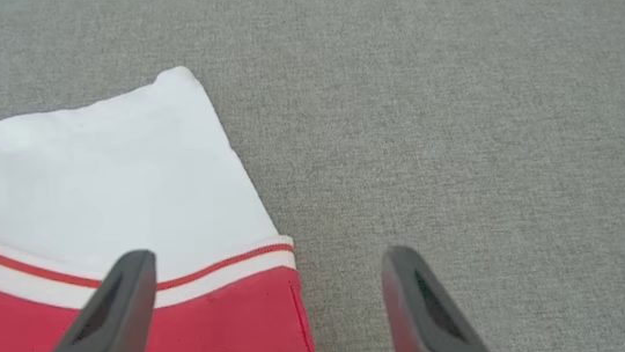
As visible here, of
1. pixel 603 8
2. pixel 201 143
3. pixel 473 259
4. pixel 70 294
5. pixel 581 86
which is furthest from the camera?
pixel 603 8

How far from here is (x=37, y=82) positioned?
27.9 centimetres

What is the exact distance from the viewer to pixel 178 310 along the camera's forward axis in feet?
0.659

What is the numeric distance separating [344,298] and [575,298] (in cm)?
9.0

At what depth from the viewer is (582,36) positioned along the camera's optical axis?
30.9 centimetres

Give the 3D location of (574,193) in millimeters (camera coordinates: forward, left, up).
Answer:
(247, -111, -8)

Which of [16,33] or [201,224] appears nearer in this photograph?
[201,224]

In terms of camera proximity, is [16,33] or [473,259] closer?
[473,259]

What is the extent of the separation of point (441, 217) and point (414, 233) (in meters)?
0.014

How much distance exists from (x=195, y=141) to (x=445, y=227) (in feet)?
0.370

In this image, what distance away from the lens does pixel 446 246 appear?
229mm

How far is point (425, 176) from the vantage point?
0.248m

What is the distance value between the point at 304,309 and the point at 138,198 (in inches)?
3.30

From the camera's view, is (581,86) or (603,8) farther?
(603,8)

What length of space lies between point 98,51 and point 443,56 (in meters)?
0.173

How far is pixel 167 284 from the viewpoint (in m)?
0.208

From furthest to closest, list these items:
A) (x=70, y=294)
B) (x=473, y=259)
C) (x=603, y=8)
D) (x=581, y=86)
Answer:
(x=603, y=8), (x=581, y=86), (x=473, y=259), (x=70, y=294)

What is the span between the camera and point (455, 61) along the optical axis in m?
0.292

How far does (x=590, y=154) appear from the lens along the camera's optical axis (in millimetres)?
261

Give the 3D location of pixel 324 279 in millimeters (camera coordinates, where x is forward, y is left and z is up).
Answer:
(218, -5, -40)

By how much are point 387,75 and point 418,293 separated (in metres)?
0.202

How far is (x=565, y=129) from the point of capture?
268 millimetres

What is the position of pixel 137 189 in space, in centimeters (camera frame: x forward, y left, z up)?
(23.6, 7.4, -0.5)
